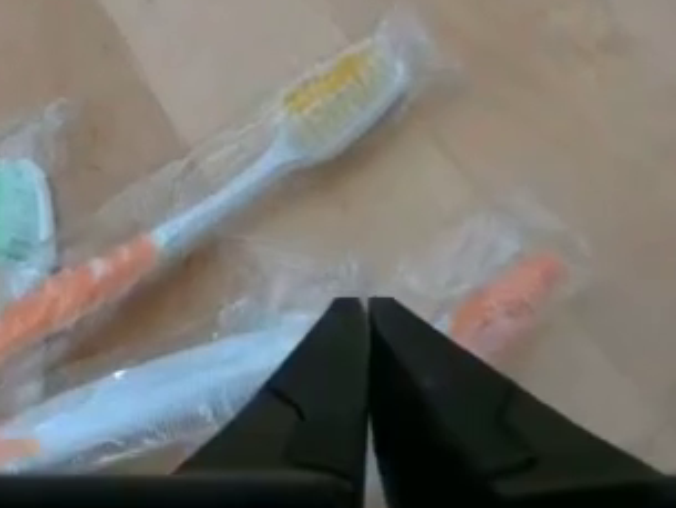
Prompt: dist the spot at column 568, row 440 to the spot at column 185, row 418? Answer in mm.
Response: approximately 84 mm

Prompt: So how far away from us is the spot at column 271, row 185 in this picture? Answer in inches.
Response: approximately 6.3 in

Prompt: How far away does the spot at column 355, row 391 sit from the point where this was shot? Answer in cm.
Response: approximately 7.4 cm

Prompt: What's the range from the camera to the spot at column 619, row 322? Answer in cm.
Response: approximately 13.5 cm

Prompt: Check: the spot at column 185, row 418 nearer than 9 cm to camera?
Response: no

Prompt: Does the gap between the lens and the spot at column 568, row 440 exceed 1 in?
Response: yes

